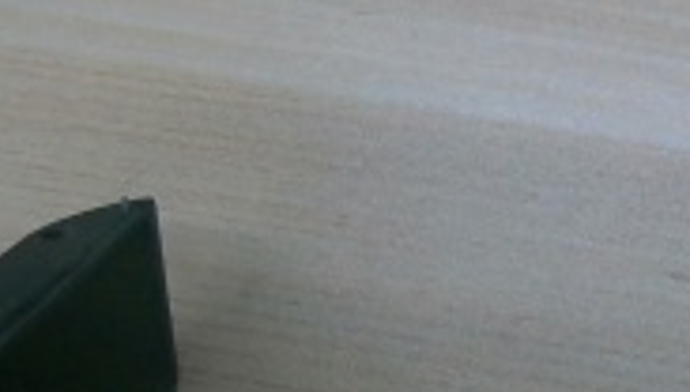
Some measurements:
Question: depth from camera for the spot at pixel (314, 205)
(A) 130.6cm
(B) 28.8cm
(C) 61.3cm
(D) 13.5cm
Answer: (D)

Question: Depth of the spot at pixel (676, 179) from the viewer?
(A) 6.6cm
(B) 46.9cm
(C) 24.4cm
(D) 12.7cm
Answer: (D)

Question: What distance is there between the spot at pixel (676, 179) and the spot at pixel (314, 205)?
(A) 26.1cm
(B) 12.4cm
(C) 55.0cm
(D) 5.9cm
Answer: (D)

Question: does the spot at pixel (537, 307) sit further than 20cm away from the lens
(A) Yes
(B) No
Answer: (B)

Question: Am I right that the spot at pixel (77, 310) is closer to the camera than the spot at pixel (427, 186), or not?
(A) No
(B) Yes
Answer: (B)

